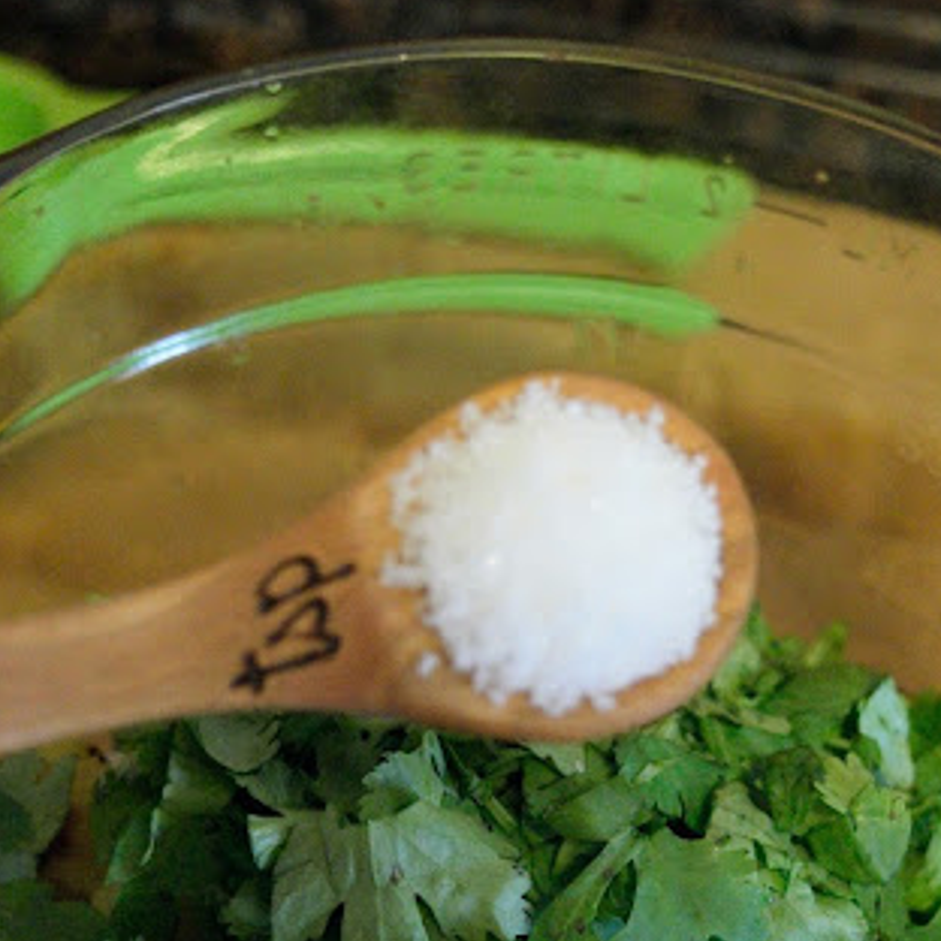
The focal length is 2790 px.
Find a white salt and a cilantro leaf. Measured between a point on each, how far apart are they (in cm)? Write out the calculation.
White salt: pixel (559, 547), depth ≈ 27.3 cm
Cilantro leaf: pixel (692, 903), depth ≈ 28.6 cm
Offset in the image plane ≈ 3.9 cm
Depth offset = 28.6 - 27.3 = 1.3 cm
Distance = sqrt(offset in the image plane^2 + depth offset^2) = sqrt(3.9^2 + 1.3^2) = 4.1 cm
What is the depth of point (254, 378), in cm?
37.7
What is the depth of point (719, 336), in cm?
37.2
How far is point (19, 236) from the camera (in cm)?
32.3
